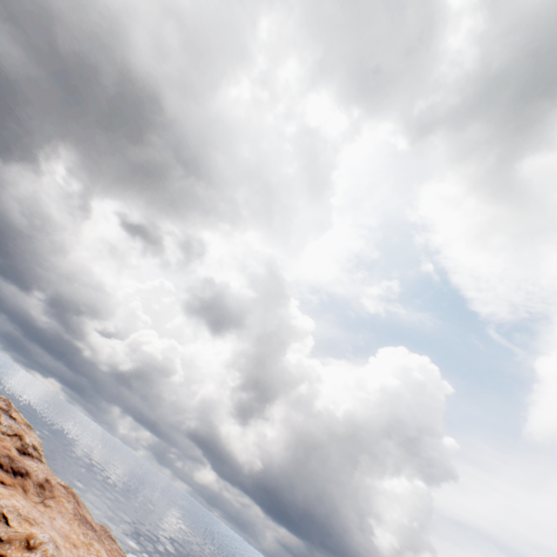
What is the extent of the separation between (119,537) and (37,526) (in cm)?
6621

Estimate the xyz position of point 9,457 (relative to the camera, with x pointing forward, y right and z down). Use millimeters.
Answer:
(34875, -33731, 22396)

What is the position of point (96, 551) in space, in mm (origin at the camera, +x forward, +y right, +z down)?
(35781, -23426, 35054)

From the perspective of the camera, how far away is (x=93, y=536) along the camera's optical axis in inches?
1507

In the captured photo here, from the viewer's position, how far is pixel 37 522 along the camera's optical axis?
31.2 m

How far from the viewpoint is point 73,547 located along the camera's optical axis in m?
32.7

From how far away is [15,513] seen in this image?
98.1ft

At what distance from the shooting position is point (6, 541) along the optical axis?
25.3 metres

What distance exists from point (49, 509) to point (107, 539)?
11660 mm

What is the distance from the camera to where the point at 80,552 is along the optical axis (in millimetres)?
33000

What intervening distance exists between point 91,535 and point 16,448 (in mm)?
17720

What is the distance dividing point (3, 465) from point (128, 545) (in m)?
66.7

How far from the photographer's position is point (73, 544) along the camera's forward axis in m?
33.2

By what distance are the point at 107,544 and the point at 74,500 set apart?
791cm

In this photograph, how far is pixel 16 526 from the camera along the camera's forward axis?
29.0 meters

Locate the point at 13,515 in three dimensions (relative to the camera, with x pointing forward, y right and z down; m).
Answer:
(29.61, -28.18, 25.21)

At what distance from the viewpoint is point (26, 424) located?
1917 inches

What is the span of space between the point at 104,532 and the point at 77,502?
706cm
